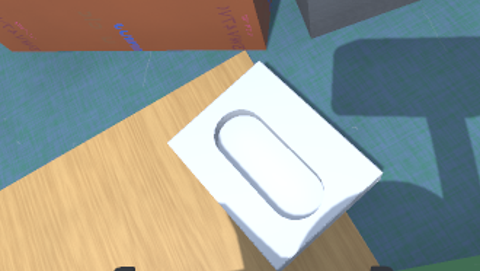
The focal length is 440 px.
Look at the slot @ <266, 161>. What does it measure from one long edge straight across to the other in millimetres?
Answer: around 26 mm
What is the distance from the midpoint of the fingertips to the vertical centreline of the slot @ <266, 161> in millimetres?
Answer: around 53 mm
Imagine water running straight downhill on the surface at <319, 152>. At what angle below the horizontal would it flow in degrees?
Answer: around 0 degrees
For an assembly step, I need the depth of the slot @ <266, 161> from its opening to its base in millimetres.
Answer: around 8 mm
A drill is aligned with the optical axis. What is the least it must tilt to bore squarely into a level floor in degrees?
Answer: around 23 degrees
